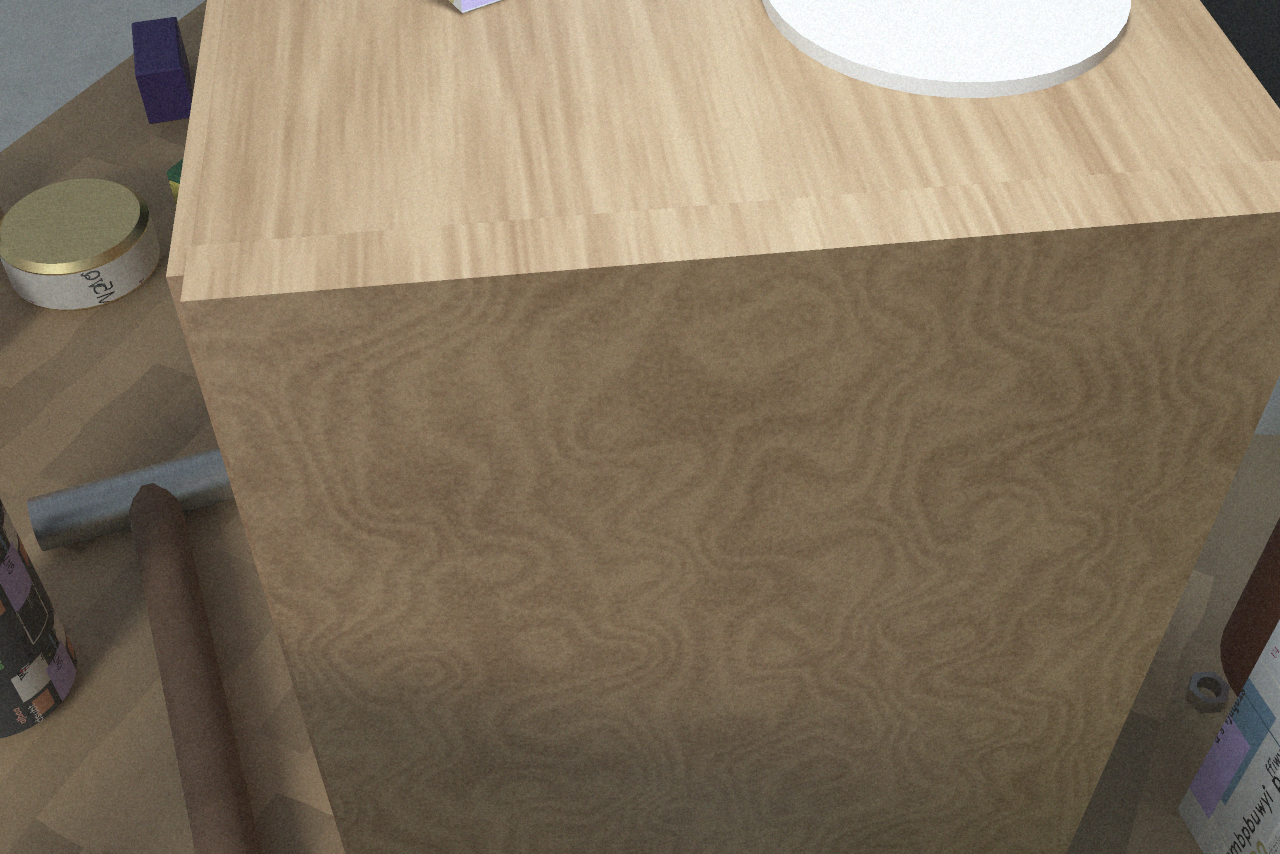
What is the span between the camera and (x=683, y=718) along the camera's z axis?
39.7 centimetres

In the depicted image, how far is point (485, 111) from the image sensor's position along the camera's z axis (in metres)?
0.313

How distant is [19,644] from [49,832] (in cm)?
8.0

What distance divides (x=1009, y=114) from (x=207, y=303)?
17.0 centimetres

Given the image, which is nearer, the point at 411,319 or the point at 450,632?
the point at 411,319

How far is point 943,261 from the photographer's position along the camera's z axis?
0.287 meters

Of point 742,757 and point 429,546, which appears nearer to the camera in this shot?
point 429,546

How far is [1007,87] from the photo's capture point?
31.5 centimetres

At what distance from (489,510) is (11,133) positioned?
7.242 ft

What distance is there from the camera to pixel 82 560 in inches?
27.85

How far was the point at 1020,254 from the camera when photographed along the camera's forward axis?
0.288m

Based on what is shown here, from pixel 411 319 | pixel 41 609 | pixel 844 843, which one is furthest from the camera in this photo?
pixel 41 609

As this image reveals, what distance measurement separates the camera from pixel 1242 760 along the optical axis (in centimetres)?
55.8

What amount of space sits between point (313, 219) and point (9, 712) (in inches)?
16.74

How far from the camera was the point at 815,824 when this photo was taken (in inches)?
17.73

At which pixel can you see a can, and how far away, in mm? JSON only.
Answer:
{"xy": [78, 244], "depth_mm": 816}

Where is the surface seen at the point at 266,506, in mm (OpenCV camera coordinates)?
(-80, 17, 314)

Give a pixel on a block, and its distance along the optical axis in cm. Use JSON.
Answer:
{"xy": [162, 70], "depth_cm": 92.9}

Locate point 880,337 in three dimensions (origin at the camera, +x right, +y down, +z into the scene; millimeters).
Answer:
(49, -18, 300)
